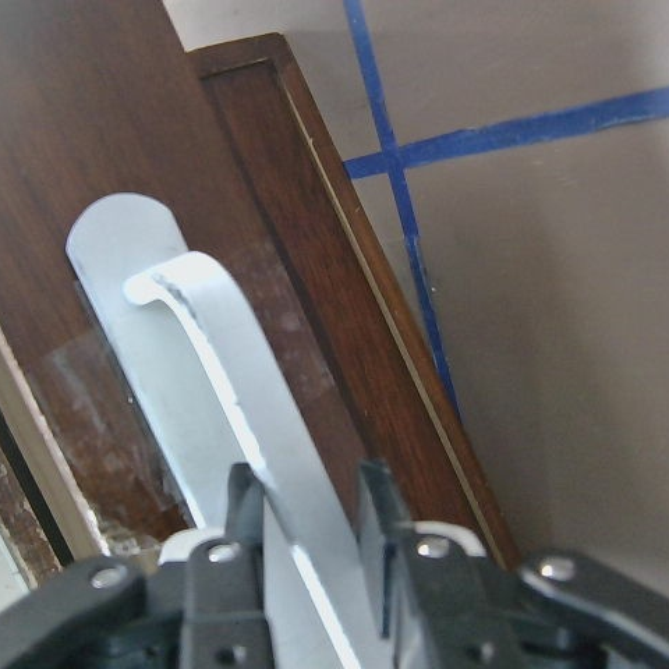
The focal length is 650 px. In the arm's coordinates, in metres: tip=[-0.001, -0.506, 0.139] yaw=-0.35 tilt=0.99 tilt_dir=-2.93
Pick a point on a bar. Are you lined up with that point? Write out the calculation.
Bar: at (226, 363)
Where the gripper would land if lowered straight down: (630, 280)
Error right in the picture ≈ -0.013 m
Error up in the picture ≈ 0.039 m (measured parallel to the ground, though from here the point appears below the landing spot)
Picture right, in the arm's axes = (cos(yaw), sin(yaw)) = (cos(-0.35), sin(-0.35)) = (0.939, -0.343)
Picture up, in the arm's axes = (-sin(yaw), cos(yaw)) = (0.343, 0.939)
Move = error right × picture right + error up × picture up = -0.013 × (0.939, -0.343) + 0.039 × (0.343, 0.939) = (0.001, 0.041) m
Target = tip + move = (-0.001, -0.506) + (0.001, 0.041) = (0.000, -0.465) m
Length of the move = √(0.001² + 0.041²) = 0.041 m
Lined up (within 0.02 m)? 0.041 ≥ 0.02, so no
